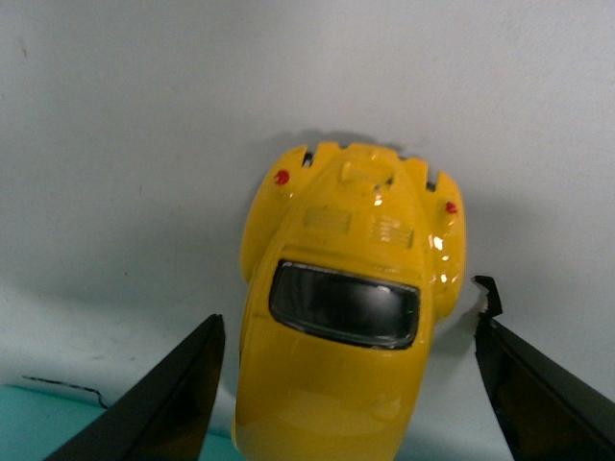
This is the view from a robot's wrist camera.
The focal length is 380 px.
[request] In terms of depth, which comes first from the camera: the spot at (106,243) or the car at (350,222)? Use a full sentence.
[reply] Between the spot at (106,243) and the car at (350,222), the one that comes first in depth is the car at (350,222).
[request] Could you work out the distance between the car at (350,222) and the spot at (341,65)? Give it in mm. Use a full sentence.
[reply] A straight line from the car at (350,222) to the spot at (341,65) would be 35 mm long.
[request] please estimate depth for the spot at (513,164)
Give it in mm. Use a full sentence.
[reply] The distance from the camera to the spot at (513,164) is 85 mm.
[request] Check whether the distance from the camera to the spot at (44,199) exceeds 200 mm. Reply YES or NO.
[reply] NO
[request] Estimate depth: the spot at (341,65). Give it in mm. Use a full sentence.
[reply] From where the picture was taken, the spot at (341,65) is about 81 mm away.
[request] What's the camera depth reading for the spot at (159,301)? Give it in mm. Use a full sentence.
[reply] The estimated depth of the spot at (159,301) from the camera is 119 mm.
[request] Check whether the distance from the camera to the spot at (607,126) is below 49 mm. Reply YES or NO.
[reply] NO
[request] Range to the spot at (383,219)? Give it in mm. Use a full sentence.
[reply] Relative to the camera, the spot at (383,219) sits at a depth of 72 mm.
